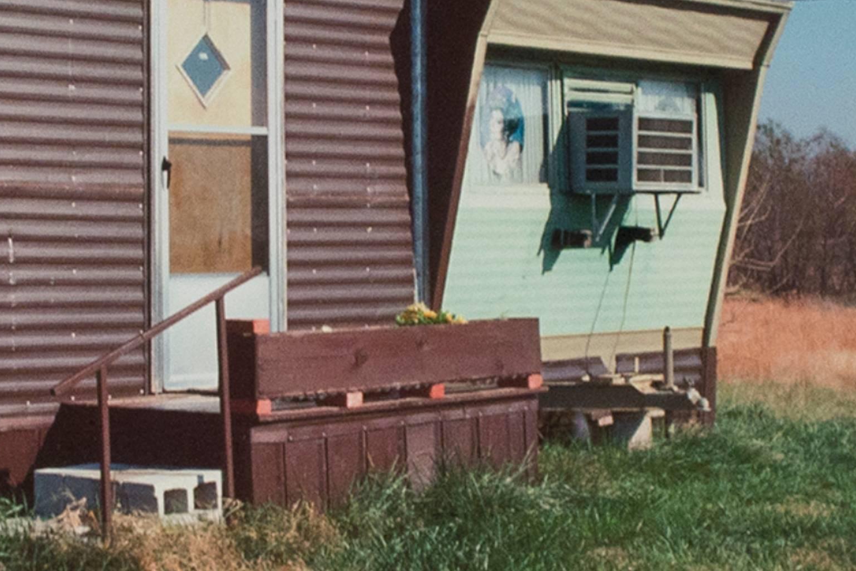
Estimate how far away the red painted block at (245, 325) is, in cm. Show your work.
Endpoints: (226, 327), (270, 326)
Real size ≈ 21.9 cm
Size in pixels = √((270 - 226)² + (327 - 326)²) = 44 px
Focal length ≈ 1600 px
Depth = focal length × real size / size in pixels = 1600 × 21.9 / 44 = 796.4 cm
